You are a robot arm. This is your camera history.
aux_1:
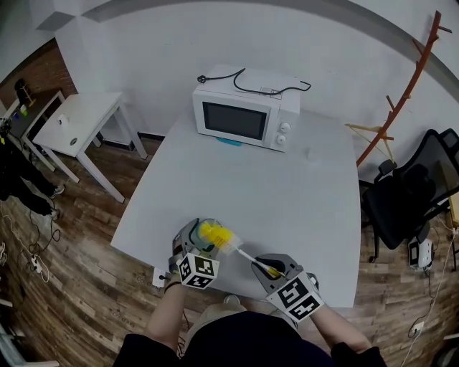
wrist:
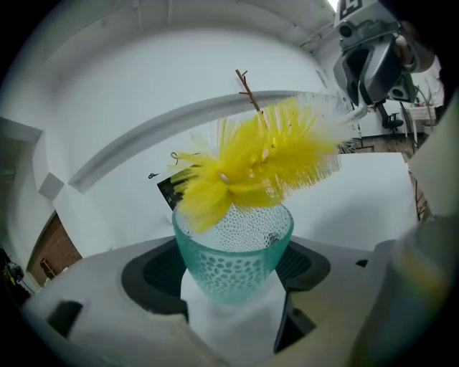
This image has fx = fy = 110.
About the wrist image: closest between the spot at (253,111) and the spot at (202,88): The spot at (202,88)
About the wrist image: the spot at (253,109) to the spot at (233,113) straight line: 26.9 centimeters
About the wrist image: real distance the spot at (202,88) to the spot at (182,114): 30.2 centimeters
